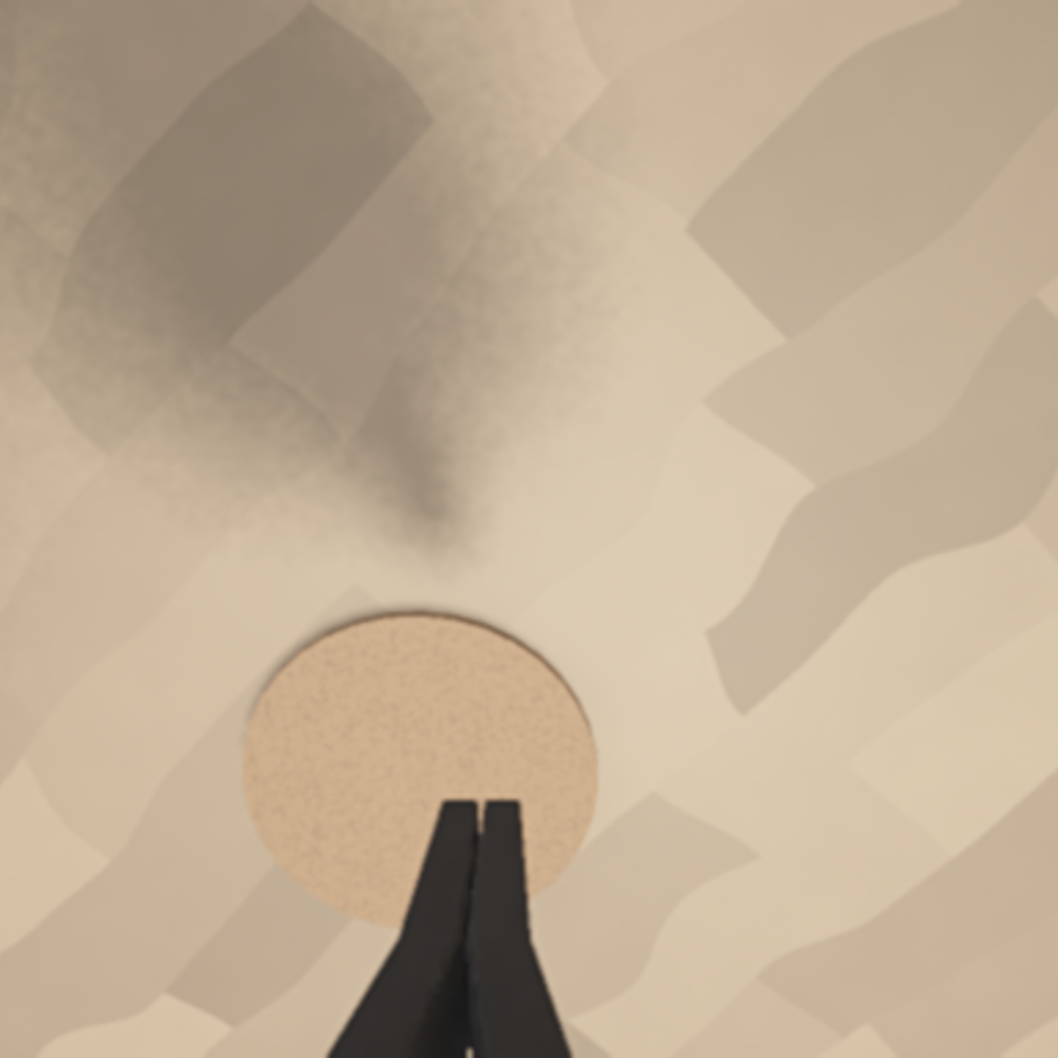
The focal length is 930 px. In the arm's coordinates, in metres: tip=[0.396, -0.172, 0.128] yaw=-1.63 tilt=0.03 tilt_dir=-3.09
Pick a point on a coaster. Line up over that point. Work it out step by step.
Coaster: at (409, 745)
Going straight down, the gripper lands at: (506, 627)
Offset right in the image ~ -0.025 m
Offset up in the image ~ -0.030 m
Image right, in the arm's axes = (cos(yaw), sin(yaw)) = (cos(-1.63), sin(-1.63)) = (-0.059, -0.998)
Image up, in the arm's axes = (-sin(yaw), cos(yaw)) = (0.998, -0.059)
Move = offset right * image right + offset up * image up = -0.025 * (-0.059, -0.998) + (-0.030) * (0.998, -0.059) = (-0.028, 0.027) m
Target = tip + move = (0.396, -0.172) + (-0.028, 0.027) = (0.368, -0.145) m
Distance to move = sqrt((-0.028)**2 + 0.027**2) = 0.039 m
Lined up before the move (within 0.02 m)? 0.039 >= 0.02, so no
